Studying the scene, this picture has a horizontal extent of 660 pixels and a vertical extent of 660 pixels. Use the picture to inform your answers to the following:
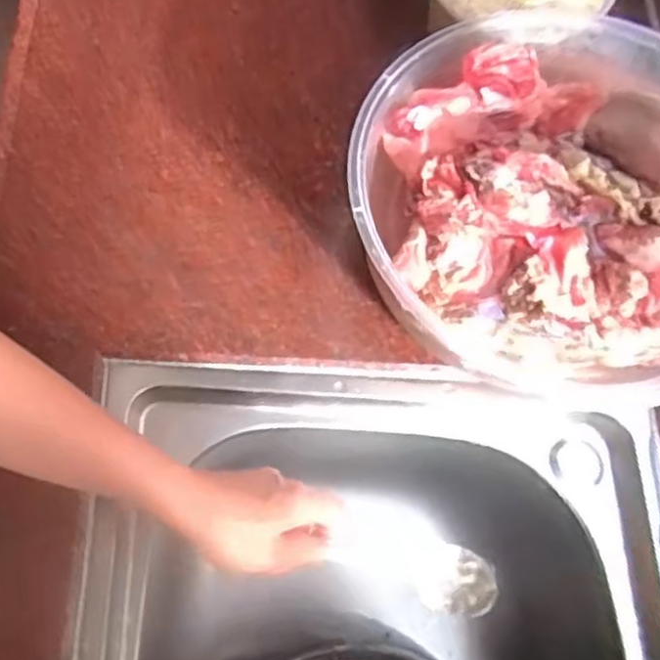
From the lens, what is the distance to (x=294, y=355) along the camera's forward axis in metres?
0.539

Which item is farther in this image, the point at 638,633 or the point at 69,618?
the point at 638,633

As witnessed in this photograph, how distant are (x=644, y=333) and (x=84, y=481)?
36.1cm

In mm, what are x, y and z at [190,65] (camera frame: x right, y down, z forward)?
(-128, -241, 601)

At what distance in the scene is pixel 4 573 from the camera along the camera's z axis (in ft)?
1.487

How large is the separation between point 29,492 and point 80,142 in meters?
0.294

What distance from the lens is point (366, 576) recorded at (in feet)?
2.197

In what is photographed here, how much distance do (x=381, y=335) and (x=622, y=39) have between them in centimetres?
27.7

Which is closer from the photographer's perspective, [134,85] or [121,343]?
[121,343]

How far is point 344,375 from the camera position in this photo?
54.5 centimetres

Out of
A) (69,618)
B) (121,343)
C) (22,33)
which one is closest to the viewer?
(69,618)

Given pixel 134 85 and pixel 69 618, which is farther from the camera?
pixel 134 85

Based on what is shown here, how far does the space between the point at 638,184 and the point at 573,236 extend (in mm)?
61

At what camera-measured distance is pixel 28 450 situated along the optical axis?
0.376 metres

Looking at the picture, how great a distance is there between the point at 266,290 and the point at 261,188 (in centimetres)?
9.2

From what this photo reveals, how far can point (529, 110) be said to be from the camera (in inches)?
21.69

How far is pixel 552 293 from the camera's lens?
496 millimetres

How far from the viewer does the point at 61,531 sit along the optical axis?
18.38 inches

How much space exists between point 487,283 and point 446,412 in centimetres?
11.0

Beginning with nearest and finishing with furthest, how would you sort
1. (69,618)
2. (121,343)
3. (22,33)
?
(69,618) < (121,343) < (22,33)

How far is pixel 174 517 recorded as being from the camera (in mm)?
402

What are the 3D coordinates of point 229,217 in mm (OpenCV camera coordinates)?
(-86, -93, 561)

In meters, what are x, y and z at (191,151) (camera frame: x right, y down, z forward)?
(-0.121, -0.154, 0.575)
